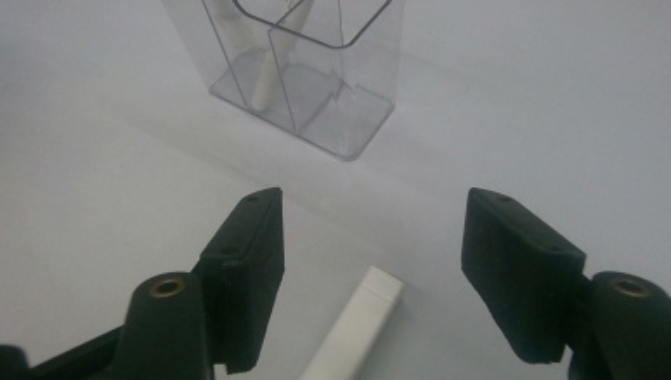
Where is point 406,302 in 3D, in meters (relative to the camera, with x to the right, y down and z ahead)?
(0.036, 0.057, 0.191)

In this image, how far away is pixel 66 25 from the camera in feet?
1.08

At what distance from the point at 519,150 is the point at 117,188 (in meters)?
0.25

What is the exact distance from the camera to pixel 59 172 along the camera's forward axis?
0.25 metres

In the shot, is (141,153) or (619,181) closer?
(619,181)

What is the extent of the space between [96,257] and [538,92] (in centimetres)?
29.8

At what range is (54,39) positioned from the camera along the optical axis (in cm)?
32.0

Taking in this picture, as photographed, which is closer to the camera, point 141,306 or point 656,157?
point 141,306

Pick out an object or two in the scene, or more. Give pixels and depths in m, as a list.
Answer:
- tube (349, 344): 0.162 m

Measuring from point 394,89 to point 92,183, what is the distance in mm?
203

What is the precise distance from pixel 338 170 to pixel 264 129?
62 millimetres

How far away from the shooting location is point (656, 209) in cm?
20.9

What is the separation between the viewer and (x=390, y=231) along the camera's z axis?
21.1 centimetres

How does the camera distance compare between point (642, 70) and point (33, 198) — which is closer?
point (33, 198)

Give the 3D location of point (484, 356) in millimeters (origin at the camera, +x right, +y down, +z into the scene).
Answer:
(70, 78, 176)

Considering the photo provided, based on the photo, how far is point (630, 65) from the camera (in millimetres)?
265

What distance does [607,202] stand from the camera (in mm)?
212

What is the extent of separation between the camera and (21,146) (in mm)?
260
